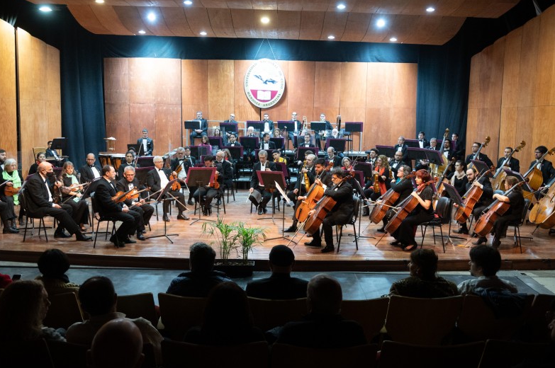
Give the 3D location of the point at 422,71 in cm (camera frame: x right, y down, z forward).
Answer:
(458, -356, 1680)

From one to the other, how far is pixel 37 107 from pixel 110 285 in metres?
12.7

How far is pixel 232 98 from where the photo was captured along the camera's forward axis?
1687 cm

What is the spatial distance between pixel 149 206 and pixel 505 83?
380 inches

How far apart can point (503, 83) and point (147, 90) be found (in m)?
10.4

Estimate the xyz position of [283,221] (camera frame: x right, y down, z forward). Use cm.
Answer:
(10, 61, 857)

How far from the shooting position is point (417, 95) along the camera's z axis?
16.9 m

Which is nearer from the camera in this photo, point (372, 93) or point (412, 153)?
point (412, 153)

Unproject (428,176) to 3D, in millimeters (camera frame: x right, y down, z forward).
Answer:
(2088, -103, 7368)

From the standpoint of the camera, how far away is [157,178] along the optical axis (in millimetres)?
9071

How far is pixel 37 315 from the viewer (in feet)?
8.68

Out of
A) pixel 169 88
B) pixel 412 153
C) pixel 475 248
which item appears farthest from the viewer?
pixel 169 88

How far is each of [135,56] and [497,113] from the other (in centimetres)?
1075

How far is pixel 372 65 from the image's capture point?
1685 centimetres

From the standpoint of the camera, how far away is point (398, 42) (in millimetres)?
16430

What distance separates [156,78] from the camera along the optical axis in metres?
16.8

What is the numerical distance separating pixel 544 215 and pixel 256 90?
1070cm

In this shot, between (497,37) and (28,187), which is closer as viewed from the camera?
(28,187)

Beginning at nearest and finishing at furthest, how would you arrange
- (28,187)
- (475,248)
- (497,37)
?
(475,248)
(28,187)
(497,37)

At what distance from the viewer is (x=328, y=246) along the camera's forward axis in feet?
23.8

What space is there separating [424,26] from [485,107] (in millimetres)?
2801

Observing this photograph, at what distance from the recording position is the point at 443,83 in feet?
54.5

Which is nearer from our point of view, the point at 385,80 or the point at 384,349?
the point at 384,349
